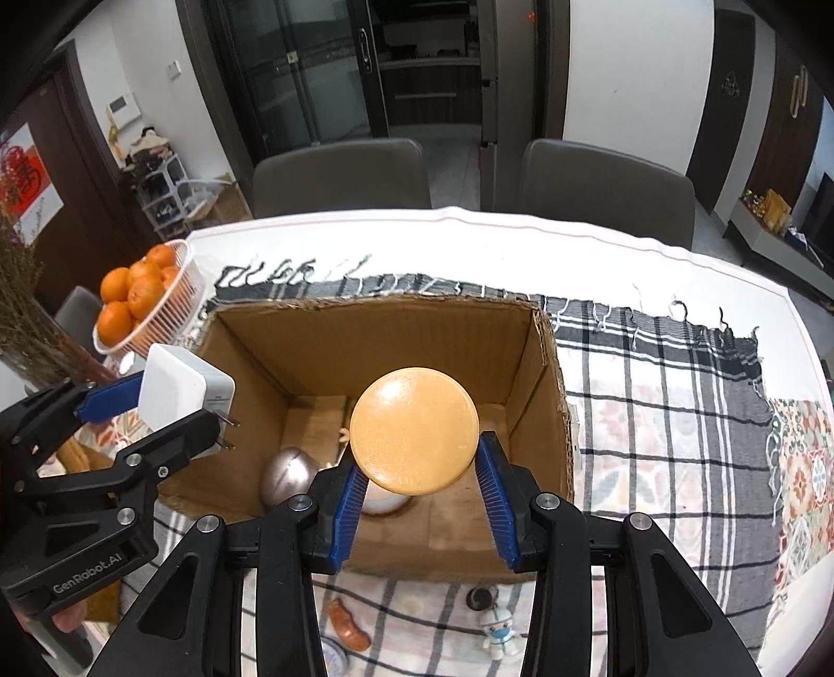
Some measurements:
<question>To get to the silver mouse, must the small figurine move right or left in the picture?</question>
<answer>left</answer>
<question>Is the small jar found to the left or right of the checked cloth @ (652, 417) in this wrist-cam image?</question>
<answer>left</answer>
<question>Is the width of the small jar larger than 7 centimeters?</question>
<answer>no</answer>
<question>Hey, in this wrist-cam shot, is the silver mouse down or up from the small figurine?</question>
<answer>up</answer>
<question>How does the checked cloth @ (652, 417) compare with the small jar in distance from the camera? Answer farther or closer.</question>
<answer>farther</answer>
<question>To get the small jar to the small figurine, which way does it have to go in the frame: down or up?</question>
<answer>down</answer>
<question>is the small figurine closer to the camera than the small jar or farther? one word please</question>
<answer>farther</answer>
